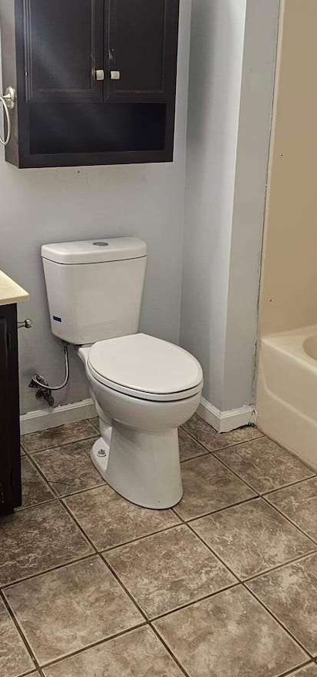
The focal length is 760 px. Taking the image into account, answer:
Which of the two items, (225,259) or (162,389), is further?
(225,259)

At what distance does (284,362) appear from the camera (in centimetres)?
283

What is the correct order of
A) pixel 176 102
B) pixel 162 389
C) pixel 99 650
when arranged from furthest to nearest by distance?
pixel 176 102 > pixel 162 389 > pixel 99 650

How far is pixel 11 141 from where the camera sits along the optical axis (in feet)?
8.01

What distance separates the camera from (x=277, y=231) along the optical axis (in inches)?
110

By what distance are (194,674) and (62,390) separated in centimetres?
130

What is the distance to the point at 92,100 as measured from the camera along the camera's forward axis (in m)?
2.42

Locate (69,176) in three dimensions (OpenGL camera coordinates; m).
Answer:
(-0.32, 0.58, -2.69)

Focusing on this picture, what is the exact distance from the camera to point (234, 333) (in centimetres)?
288

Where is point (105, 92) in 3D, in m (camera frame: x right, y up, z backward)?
(-0.17, 0.80, -2.43)

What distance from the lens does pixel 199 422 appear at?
10.1 ft

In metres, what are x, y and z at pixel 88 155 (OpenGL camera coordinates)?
(-0.23, 0.60, -2.50)

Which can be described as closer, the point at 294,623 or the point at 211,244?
the point at 294,623

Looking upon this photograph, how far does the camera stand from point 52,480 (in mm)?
2646

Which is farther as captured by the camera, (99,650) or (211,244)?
(211,244)

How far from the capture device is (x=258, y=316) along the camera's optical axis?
2895 mm

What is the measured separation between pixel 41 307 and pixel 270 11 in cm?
131

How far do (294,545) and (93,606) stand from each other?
646 millimetres

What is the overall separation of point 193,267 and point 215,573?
122cm

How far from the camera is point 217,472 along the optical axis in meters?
2.73

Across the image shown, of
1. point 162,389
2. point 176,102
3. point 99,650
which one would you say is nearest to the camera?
point 99,650

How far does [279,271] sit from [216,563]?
3.67 ft

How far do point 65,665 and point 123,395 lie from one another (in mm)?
756
